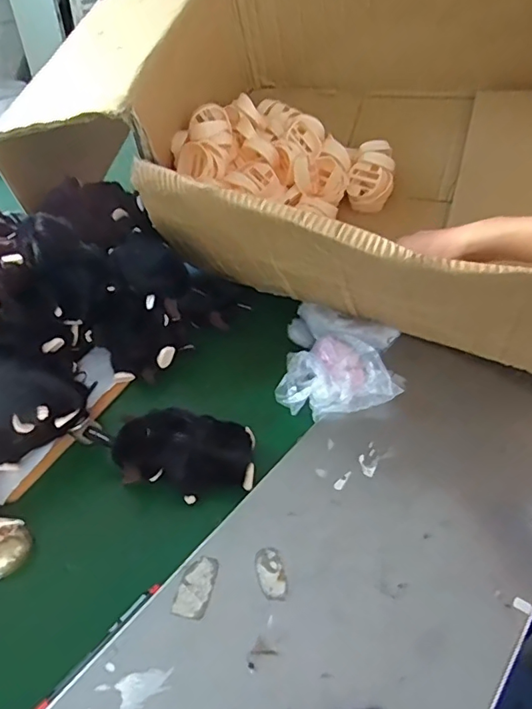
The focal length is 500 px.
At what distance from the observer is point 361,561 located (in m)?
0.43

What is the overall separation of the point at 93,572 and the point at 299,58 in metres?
0.79

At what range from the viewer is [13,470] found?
49.3 centimetres

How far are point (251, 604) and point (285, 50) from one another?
0.80 m

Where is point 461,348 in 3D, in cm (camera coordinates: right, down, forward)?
(22.2, -0.7, 57.3)

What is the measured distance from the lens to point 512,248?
450 millimetres

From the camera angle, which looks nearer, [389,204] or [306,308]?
[306,308]

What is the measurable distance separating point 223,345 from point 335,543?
295 mm

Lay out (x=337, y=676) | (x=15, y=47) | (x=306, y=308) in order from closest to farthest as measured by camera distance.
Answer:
(x=337, y=676), (x=306, y=308), (x=15, y=47)

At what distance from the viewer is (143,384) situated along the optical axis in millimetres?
583

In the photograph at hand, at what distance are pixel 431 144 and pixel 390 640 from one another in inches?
26.93

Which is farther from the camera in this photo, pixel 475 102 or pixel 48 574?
pixel 475 102

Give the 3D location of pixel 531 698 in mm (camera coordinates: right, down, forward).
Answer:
(243, 315, 462)

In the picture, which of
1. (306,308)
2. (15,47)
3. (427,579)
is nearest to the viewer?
(427,579)

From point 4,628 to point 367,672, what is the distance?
0.964ft

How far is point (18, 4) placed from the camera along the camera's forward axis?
1.95 metres

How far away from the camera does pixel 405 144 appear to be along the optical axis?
79.9 centimetres

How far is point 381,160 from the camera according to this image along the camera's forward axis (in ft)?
2.32

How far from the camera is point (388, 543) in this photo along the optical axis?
0.43 m

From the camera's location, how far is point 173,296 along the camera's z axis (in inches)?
22.88

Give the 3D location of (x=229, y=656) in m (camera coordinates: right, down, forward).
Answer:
(-0.027, 0.223, 0.373)

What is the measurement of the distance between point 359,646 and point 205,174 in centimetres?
53.0

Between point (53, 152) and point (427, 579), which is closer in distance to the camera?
point (427, 579)
